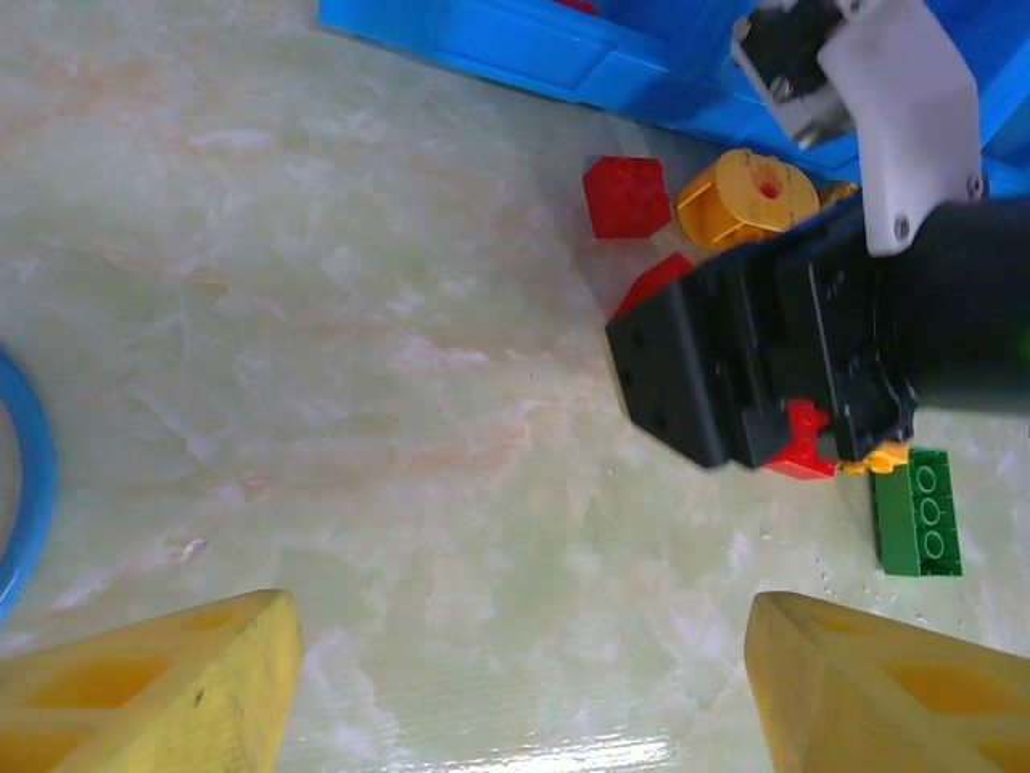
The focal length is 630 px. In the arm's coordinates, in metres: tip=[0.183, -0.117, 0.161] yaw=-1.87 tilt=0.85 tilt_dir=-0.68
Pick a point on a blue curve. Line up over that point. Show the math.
Blue curve: pixel (37, 498)
Where the gripper would land: (363, 564)
Gap right in the picture ~ -0.102 m
Gap up in the picture ~ 0.019 m
Picture right, in the arm's axes = (cos(yaw), sin(yaw)) = (cos(-1.87), sin(-1.87)) = (-0.295, -0.956)
Picture up, in the arm's axes = (-sin(yaw), cos(yaw)) = (0.956, -0.295)
Move = gap right * picture right + gap up * picture up = -0.102 * (-0.295, -0.956) + 0.019 * (0.956, -0.295) = (0.048, 0.092) m
Goal = tip + move = (0.183, -0.117) + (0.048, 0.092) = (0.231, -0.025) m
Distance to move = sqrt(0.048**2 + 0.092**2) = 0.104 m
Lined up already (within 0.02 m)? 0.104 >= 0.02, so no
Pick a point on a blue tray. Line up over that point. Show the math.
Blue tray: pixel (649, 60)
Where the gripper would land: (363, 564)
Gap right in the picture ~ 0.092 m
Gap up in the picture ~ 0.201 m
Picture right, in the arm's axes = (cos(yaw), sin(yaw)) = (cos(-1.87), sin(-1.87)) = (-0.295, -0.956)
Picture up, in the arm's axes = (-sin(yaw), cos(yaw)) = (0.956, -0.295)
Move = gap right * picture right + gap up * picture up = 0.092 * (-0.295, -0.956) + 0.201 * (0.956, -0.295) = (0.165, -0.147) m
Goal = tip + move = (0.183, -0.117) + (0.165, -0.147) = (0.348, -0.264) m
Distance to move = sqrt(0.165**2 + (-0.147)**2) = 0.221 m
Lined up already (within 0.02 m)? 0.221 >= 0.02, so no
